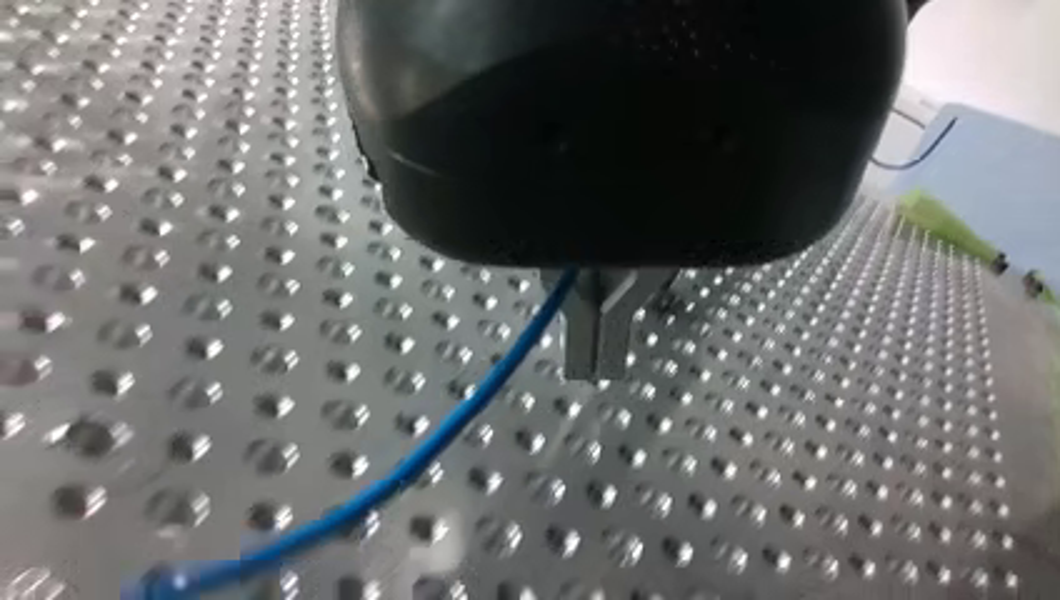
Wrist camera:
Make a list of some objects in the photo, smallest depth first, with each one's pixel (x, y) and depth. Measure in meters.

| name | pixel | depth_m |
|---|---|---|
| green object | [921, 208] | 0.596 |
| light blue panel | [1001, 176] | 0.870 |

